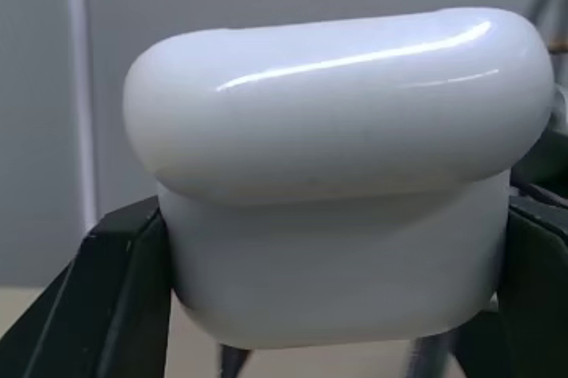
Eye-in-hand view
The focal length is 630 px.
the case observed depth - 7.4 cm
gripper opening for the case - 4.7 cm
